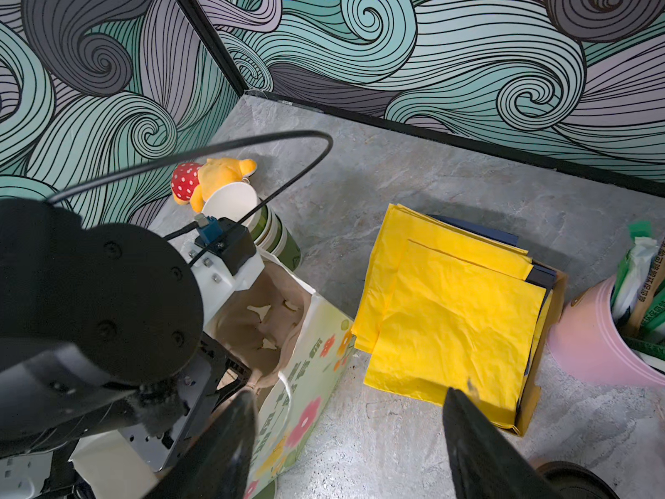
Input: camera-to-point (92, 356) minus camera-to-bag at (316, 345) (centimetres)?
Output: roughly -22.3 cm
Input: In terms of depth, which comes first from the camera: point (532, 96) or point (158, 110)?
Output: point (532, 96)
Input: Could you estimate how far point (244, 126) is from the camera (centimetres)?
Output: roughly 74.0 cm
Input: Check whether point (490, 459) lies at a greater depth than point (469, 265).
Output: no
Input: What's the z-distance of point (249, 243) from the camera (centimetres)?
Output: roughly 22.5 cm
